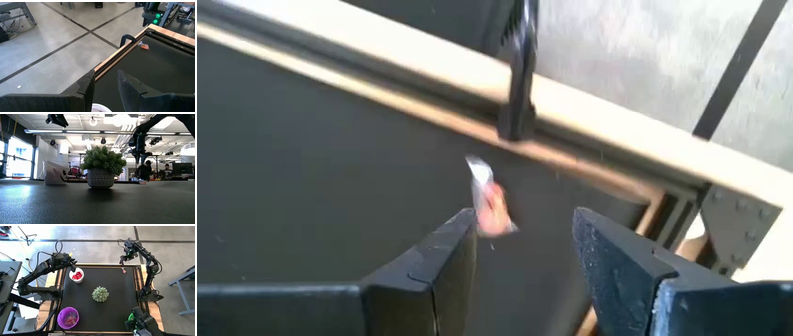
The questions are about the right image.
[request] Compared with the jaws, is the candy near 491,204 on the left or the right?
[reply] left
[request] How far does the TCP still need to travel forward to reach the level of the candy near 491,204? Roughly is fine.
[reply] about 12 cm
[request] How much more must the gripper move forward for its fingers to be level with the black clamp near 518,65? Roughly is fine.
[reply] about 10 cm
